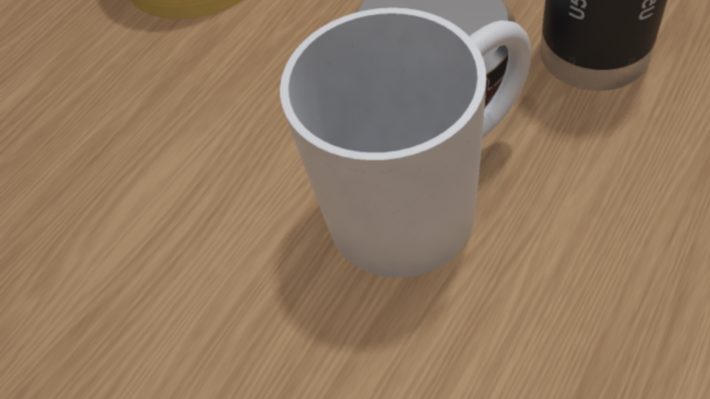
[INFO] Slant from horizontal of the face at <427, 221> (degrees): 88 degrees
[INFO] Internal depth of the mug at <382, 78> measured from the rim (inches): 3.4 inches
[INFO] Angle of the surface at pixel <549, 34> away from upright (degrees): 0 degrees
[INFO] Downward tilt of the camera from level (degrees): 54 degrees
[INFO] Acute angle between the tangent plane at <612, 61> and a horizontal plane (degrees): 90 degrees
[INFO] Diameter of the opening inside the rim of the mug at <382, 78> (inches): 2.8 inches
